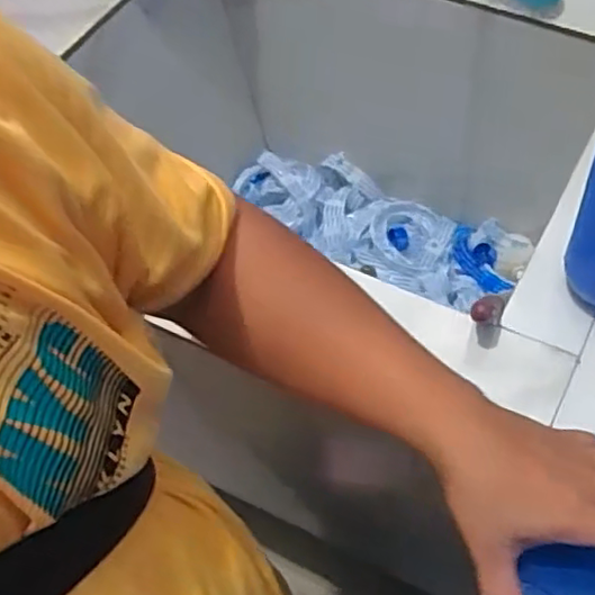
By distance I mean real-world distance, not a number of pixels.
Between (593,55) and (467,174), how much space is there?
30.4 centimetres

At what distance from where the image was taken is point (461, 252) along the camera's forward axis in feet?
3.556

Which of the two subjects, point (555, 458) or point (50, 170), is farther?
point (555, 458)

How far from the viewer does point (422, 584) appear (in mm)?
921

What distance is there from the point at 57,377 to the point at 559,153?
38.67 inches

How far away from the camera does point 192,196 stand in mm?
400

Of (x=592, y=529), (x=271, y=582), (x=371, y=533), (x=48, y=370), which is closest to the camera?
(x=48, y=370)

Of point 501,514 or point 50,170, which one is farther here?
point 501,514

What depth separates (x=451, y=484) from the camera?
0.415 meters

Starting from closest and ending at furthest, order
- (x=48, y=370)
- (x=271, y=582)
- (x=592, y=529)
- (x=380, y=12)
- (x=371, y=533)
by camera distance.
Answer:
1. (x=48, y=370)
2. (x=592, y=529)
3. (x=271, y=582)
4. (x=371, y=533)
5. (x=380, y=12)

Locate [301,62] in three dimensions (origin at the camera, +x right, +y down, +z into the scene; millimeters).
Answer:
(11, -368, 1147)

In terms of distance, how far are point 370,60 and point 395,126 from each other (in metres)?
0.123

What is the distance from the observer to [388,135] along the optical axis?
3.933 feet

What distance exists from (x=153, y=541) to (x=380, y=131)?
37.37 inches

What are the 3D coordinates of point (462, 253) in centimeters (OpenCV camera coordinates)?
(25.9, -6.8, 108.3)

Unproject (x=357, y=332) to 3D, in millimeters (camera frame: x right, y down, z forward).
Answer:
(38, 22, 436)

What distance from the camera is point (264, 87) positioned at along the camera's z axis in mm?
1199

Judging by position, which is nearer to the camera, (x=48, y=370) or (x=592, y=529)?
(x=48, y=370)

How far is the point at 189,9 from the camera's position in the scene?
1.124 m

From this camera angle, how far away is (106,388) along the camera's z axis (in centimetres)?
30.3

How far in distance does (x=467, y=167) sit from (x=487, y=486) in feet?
2.797

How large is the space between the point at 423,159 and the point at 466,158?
0.076 m

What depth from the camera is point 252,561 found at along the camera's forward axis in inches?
16.79
